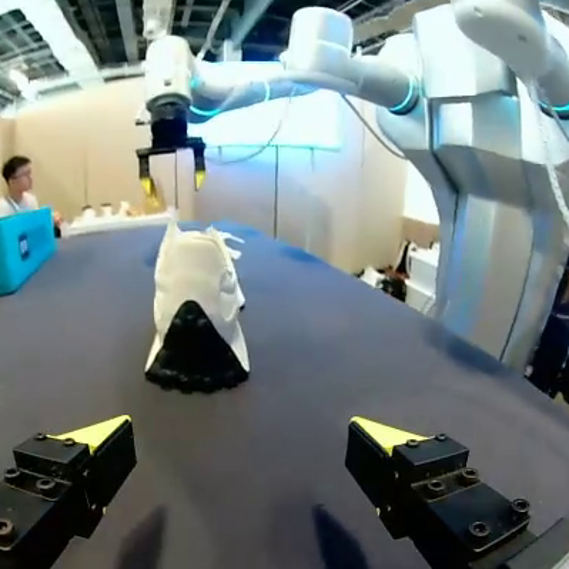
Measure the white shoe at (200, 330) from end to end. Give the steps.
Real span ≈ 12.8 cm
Endpoints: (195, 389), (210, 230)
Apparent span = √((210 − 195)² + (389 − 230)²) = 160 px
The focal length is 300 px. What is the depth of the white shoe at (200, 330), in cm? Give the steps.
Distance from the camera = focal length × real span ÷ apparent span = 300 × 12.8 ÷ 160 = 24.0 cm
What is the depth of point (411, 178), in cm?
264.4
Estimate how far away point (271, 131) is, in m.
1.826
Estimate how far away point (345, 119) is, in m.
2.125
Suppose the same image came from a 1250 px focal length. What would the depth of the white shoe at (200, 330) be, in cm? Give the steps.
Distance from the camera = focal length × real span ÷ apparent span = 1250 × 12.8 ÷ 160 = 100.0 cm
